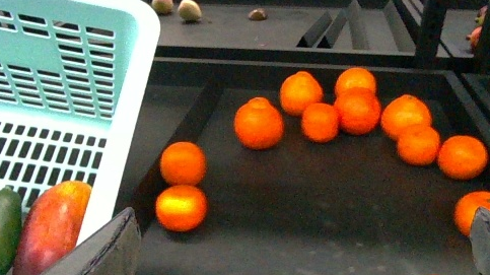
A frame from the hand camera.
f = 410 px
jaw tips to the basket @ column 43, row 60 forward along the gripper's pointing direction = 12.4 inches.
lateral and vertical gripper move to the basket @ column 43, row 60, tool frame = Left by 9.2 inches, down by 3.1 inches.
